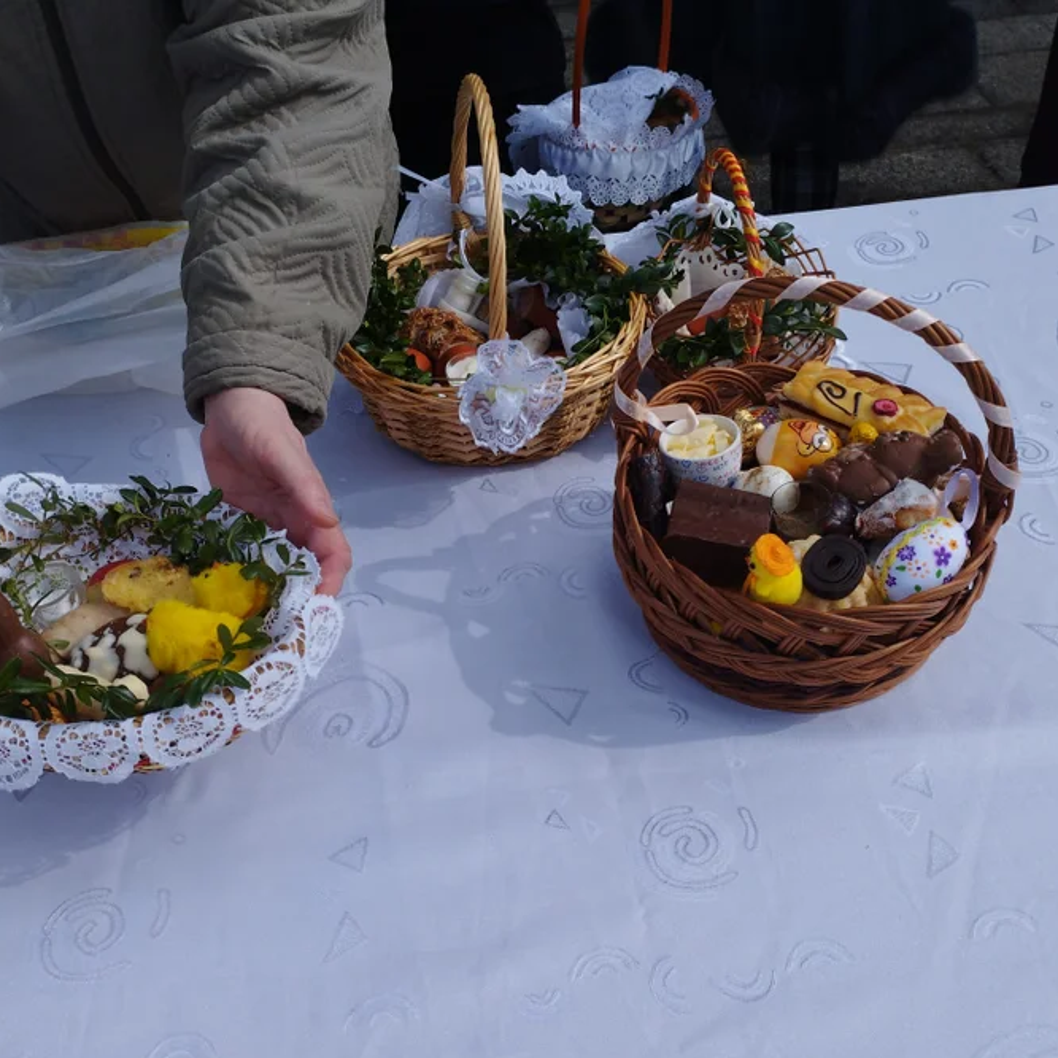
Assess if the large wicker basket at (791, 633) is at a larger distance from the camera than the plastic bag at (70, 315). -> no
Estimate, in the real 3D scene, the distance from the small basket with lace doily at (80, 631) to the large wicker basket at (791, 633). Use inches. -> A straight line from the small basket with lace doily at (80, 631) to the large wicker basket at (791, 633) would be 16.9 inches long.
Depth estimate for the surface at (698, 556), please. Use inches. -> From the lens, the surface at (698, 556) is about 34.8 inches away.
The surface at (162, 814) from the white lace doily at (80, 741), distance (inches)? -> Measured point to point, the surface at (162, 814) and the white lace doily at (80, 741) are 5.2 inches apart.
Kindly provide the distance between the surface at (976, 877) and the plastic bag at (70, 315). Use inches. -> The real-world distance between the surface at (976, 877) and the plastic bag at (70, 315) is approximately 32.4 inches.
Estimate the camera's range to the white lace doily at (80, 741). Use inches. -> The z-distance from the camera to the white lace doily at (80, 741) is 30.3 inches.
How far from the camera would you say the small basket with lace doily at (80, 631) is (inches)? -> The depth of the small basket with lace doily at (80, 631) is 33.4 inches.
